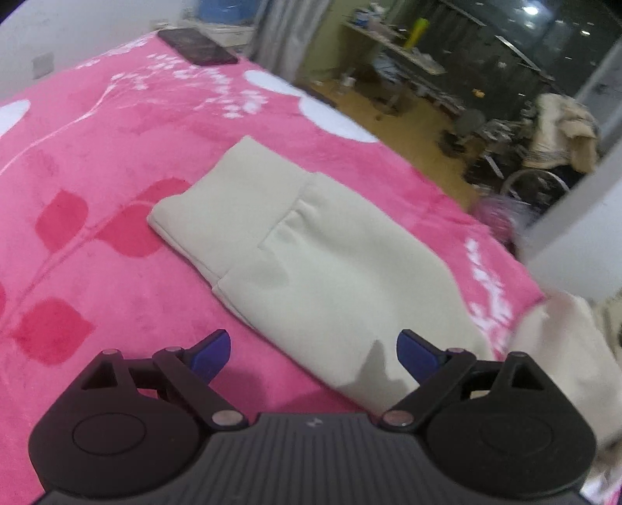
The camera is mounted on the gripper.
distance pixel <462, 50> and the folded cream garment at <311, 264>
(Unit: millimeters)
About 2920 millimeters.
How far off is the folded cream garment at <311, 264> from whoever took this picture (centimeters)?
The folded cream garment at <311, 264> sits about 19 centimeters away.
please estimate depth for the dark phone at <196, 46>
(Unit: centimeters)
31 centimeters or so.
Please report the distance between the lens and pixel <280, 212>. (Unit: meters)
Its depth is about 0.20 meters.
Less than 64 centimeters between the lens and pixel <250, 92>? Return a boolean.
true
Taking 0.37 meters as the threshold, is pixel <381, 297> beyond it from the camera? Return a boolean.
false
